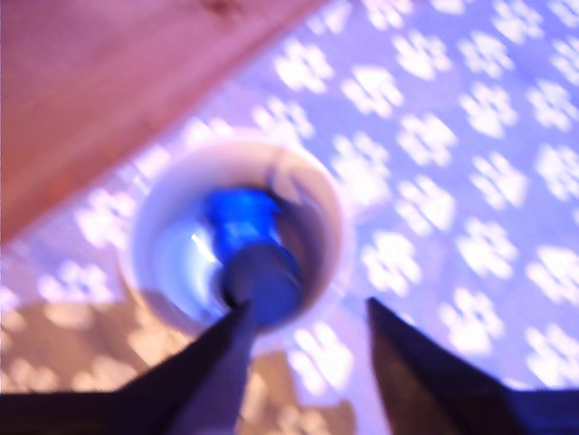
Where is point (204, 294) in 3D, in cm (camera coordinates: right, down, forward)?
(-4.5, 3.8, 21.1)

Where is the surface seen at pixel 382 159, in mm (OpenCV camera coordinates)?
(53, -36, 239)

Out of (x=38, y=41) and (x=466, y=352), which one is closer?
(x=466, y=352)

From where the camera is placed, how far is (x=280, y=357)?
0.21 meters

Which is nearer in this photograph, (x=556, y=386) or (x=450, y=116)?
(x=556, y=386)

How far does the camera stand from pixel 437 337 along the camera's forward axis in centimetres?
21.8

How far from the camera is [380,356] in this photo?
10.8 cm

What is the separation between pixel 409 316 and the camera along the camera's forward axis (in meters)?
0.22

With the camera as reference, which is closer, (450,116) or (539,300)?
(539,300)

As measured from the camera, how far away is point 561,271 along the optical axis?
0.756ft

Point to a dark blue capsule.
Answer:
(249, 255)

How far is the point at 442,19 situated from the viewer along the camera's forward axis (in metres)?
0.26

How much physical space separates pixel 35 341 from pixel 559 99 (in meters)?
0.33

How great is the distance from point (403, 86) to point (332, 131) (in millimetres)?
55

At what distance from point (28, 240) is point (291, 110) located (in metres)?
0.16

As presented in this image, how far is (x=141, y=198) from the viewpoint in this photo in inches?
5.84

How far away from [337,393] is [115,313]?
0.397 ft

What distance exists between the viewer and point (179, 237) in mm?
192
